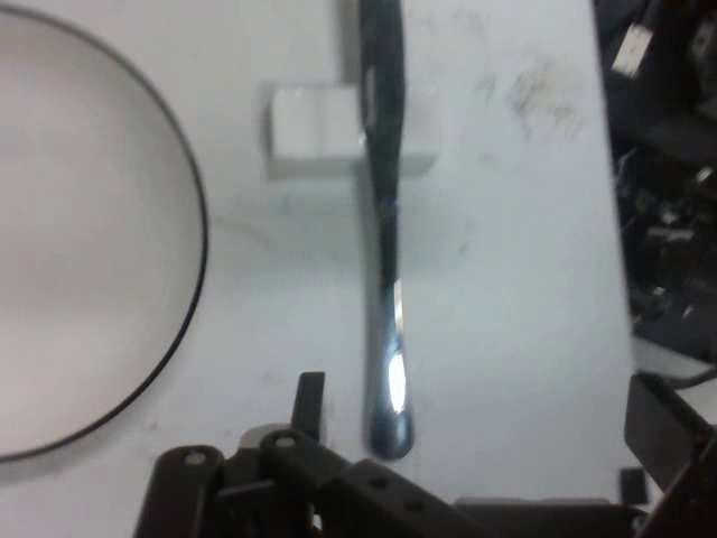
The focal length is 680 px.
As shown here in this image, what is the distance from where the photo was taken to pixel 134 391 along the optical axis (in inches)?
10.58

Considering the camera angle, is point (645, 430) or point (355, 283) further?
point (355, 283)

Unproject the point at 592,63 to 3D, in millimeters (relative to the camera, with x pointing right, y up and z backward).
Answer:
(102, 90, -301)

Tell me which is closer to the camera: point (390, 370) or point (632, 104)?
point (390, 370)

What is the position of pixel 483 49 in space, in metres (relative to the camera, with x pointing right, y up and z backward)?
(0.054, 0.096, -0.298)

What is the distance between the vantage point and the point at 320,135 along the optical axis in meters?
0.276

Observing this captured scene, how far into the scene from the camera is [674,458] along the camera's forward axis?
0.142 m

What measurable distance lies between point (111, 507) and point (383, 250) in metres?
0.153

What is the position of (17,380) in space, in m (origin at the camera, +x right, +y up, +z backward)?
(-0.138, -0.045, -0.276)

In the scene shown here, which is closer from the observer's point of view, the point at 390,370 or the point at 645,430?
the point at 645,430

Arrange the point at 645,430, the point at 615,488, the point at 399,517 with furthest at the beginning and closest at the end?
the point at 615,488, the point at 645,430, the point at 399,517

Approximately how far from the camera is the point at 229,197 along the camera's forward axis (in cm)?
28.8

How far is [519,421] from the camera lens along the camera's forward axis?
0.961 feet

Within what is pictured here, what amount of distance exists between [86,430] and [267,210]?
0.368 ft

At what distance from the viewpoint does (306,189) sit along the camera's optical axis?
29.0 centimetres

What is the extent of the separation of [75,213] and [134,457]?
103mm

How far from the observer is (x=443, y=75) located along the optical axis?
0.971 ft

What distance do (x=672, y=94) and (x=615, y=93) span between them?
0.190 feet

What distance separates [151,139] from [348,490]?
21.2 cm

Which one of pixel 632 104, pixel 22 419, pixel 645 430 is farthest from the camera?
pixel 632 104

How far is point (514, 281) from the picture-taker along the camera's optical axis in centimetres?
29.5

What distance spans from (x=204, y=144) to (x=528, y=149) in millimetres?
140

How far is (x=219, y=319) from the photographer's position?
0.285 m
